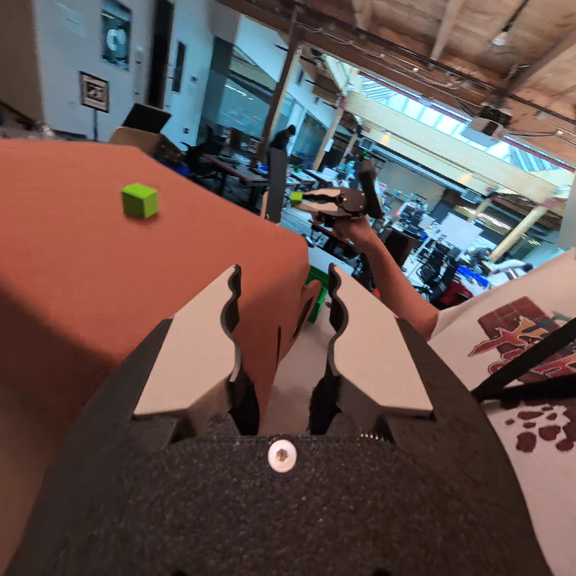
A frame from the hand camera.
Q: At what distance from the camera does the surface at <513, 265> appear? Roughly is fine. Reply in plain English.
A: Relative to the camera, the surface at <513, 265> sits at a depth of 149in.
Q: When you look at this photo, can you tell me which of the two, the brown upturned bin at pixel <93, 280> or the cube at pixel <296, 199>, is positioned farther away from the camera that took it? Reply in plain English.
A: Between the brown upturned bin at pixel <93, 280> and the cube at pixel <296, 199>, the more distant from the lens is the cube.
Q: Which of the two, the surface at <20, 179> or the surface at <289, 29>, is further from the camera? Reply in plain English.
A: Of the surface at <20, 179> and the surface at <289, 29>, the more distant from the viewpoint is the surface at <289, 29>.
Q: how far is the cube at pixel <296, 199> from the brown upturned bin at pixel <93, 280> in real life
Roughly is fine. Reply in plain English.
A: In the real scene, the brown upturned bin at pixel <93, 280> and the cube at pixel <296, 199> are separated by 18in, point to point.
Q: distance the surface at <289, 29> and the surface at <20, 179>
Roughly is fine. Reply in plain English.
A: Measured point to point, the surface at <289, 29> and the surface at <20, 179> are 248in apart.
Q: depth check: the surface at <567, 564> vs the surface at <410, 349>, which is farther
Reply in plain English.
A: Of the surface at <567, 564> and the surface at <410, 349>, the one with the larger depth is the surface at <567, 564>.
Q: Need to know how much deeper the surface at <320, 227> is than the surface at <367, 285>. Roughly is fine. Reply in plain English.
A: The camera's distance to the surface at <320, 227> is greater than its distance to the surface at <367, 285> by 65in.
